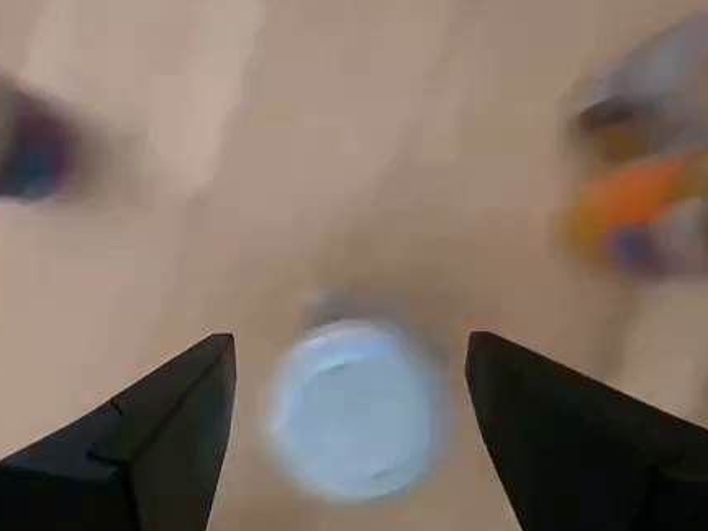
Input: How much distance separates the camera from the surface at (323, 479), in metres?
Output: Roughly 0.131 m.
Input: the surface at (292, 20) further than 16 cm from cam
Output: yes
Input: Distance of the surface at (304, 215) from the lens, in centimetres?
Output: That's 23.4 cm.
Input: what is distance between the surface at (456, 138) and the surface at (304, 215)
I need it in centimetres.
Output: 7.4 cm or so.
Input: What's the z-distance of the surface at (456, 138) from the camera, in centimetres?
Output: Looks like 23.8 cm.
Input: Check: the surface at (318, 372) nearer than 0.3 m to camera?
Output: yes
